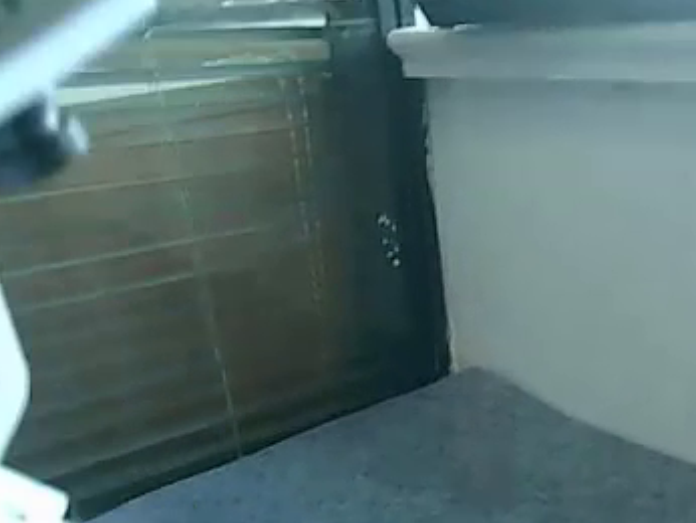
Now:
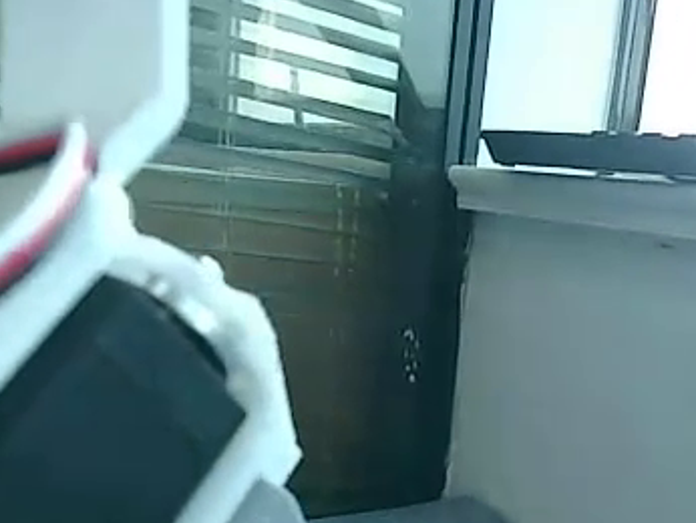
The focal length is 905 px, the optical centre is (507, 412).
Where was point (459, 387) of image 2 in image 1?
[444, 262]
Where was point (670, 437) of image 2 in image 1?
[656, 289]
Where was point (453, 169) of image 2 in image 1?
[392, 36]
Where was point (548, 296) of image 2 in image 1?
[513, 159]
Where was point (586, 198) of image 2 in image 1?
[534, 50]
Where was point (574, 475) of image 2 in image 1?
[569, 337]
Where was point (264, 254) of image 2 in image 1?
[218, 166]
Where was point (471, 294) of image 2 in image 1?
[438, 165]
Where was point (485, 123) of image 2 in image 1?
out of view
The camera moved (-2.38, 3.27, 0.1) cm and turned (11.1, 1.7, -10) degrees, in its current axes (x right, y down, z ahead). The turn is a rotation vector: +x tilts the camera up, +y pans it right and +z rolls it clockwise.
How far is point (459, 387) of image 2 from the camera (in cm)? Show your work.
In image 1: (444, 262)
Lens distortion: small
Corrected for the turn = (444, 262) rotated by (-11.1, -1.7, 10) degrees = (430, 427)
Shift in y = 427 - 387 = 40 px
Pixels from centre = 427 - 412 = 15 px
Depth = (focal length · move down - pixels from centre · move ahead) / shift = (905 · 3.27 - 15 · 0.1) / 40 = (2959.35 - 1.5) / 40 = 2957.85 / 40 = 73.9 cm
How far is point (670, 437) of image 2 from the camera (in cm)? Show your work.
In image 1: (656, 289)
Lens distortion: small
Corrected for the turn = (656, 289) rotated by (-11.1, -1.7, 10) degrees = (632, 490)
Shift in y = 490 - 437 = 53 px
Pixels from centre = 490 - 412 = 78 px
Depth = (focal length · move down - pixels from centre · move ahead) / shift = (905 · 3.27 - 78 · 0.1) / 53 = (2959.35 - 7.8) / 53 = 2951.55 / 53 = 55.7 cm
